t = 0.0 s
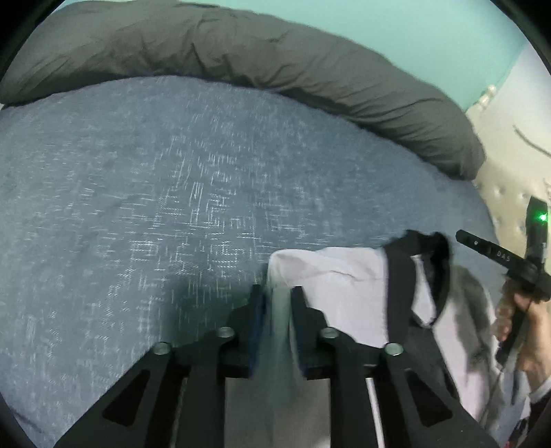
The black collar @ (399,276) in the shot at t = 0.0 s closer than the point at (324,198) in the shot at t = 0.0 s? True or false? true
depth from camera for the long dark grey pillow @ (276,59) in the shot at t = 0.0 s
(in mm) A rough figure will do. 295 mm
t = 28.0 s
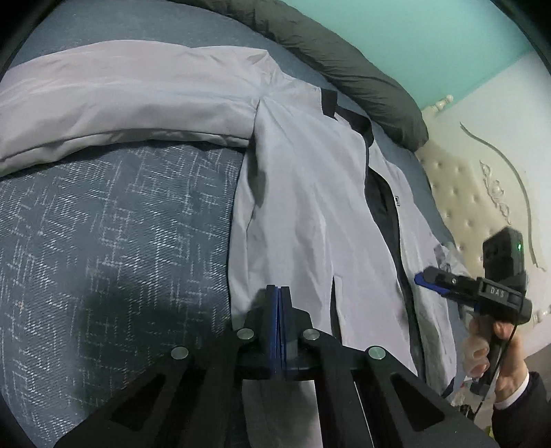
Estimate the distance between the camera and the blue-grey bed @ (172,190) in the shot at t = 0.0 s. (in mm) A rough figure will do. 158 mm
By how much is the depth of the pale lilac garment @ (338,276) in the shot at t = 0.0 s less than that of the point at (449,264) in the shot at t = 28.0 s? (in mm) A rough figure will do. 332 mm
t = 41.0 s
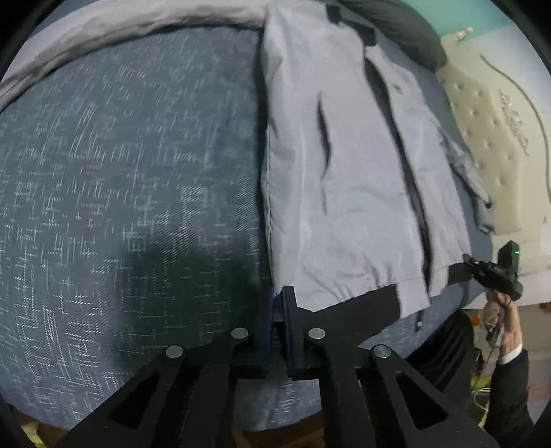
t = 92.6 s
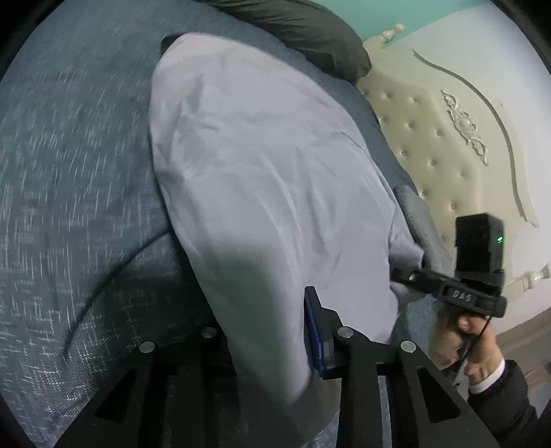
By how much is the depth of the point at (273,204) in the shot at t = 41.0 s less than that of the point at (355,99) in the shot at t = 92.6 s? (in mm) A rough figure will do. 579 mm
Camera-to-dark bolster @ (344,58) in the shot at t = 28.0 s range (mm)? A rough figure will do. 615 mm
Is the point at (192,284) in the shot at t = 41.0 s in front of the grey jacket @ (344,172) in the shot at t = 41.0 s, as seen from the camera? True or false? true
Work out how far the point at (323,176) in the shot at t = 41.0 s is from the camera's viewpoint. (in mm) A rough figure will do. 159 mm
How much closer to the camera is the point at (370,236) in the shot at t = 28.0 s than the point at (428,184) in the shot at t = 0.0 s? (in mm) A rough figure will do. 196 mm
